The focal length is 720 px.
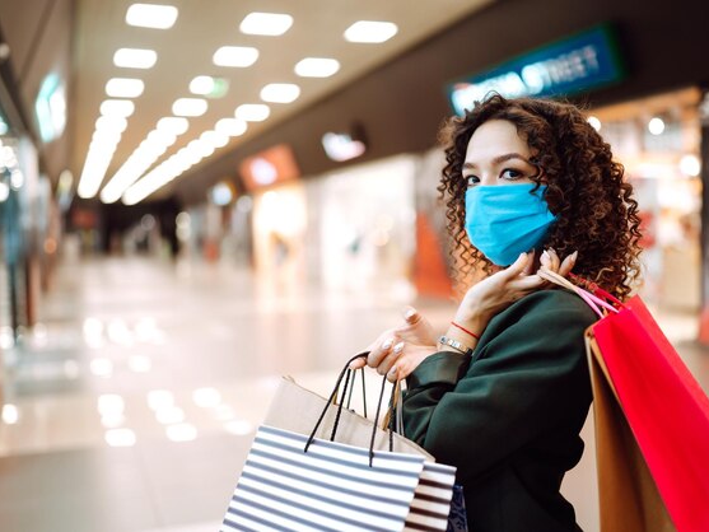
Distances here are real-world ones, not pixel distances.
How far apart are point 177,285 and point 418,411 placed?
17.3 metres

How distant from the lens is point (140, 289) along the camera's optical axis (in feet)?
55.4

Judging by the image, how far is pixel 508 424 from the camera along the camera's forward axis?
1088mm

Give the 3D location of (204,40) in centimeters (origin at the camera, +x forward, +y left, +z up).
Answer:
(958, 201, 302)

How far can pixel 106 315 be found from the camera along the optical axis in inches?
451

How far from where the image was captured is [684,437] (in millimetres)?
998

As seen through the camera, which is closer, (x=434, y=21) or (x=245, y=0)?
(x=245, y=0)

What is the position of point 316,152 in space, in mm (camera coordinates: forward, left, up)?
(16002, 853, 2546)

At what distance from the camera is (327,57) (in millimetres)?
10900

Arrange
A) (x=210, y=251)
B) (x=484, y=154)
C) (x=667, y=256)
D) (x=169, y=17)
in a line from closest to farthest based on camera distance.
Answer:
(x=484, y=154), (x=169, y=17), (x=667, y=256), (x=210, y=251)

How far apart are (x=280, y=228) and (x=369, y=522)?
20.9 metres

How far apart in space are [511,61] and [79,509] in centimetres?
668

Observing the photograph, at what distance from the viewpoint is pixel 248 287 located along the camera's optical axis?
16.8 m

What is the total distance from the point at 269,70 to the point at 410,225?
163 inches

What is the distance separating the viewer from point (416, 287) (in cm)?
1355

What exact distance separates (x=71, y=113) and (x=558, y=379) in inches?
627

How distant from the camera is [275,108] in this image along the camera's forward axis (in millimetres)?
15364

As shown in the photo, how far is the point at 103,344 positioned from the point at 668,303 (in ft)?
25.2

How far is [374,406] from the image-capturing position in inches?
162

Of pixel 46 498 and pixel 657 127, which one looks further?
pixel 657 127

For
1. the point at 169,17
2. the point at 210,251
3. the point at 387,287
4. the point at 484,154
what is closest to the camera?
the point at 484,154

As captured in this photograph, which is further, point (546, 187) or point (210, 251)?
point (210, 251)

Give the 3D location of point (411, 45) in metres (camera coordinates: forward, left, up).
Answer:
(10.49, -0.84, 3.24)
